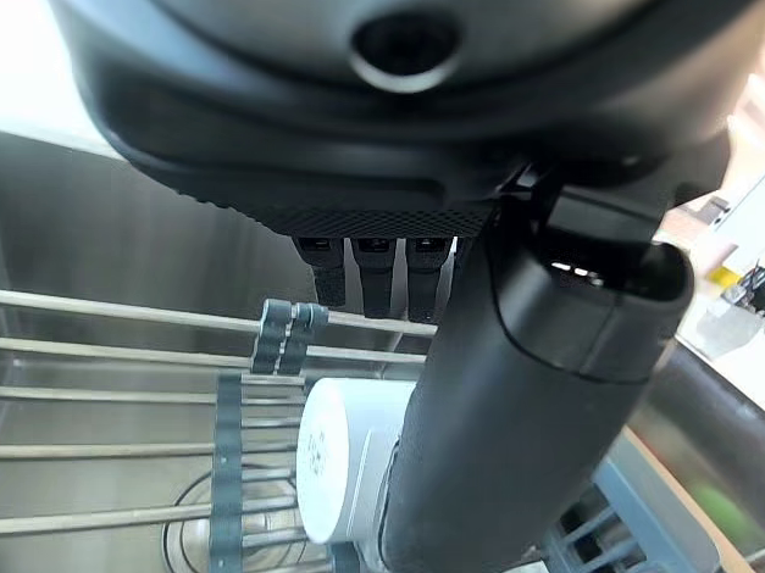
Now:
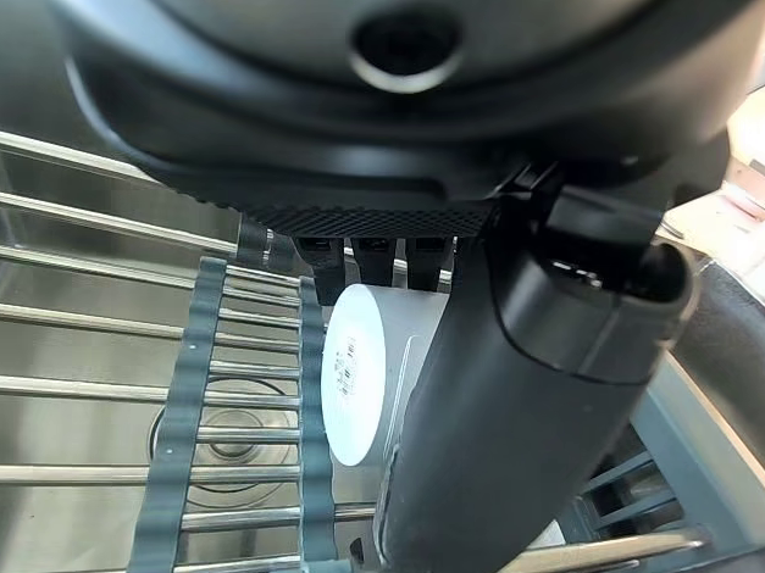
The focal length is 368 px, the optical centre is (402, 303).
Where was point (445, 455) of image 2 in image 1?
on the gripper
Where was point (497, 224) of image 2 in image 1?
on the gripper
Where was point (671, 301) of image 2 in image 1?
on the gripper
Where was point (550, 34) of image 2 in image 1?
on the gripper
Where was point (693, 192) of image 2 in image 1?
on the gripper
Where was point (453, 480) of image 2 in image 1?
on the gripper
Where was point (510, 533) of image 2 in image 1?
on the gripper
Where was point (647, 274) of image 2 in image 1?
on the gripper
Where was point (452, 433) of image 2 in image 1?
on the gripper
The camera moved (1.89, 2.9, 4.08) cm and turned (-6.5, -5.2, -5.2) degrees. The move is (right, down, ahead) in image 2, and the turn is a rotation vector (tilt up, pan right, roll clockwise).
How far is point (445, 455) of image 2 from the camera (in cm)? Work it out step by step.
Same point in image 1: it moves with the camera, so can't triangulate
Estimated depth ~ 6.9 cm
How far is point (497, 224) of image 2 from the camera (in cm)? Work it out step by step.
Same point in image 1: it moves with the camera, so can't triangulate
Estimated depth ~ 6.0 cm
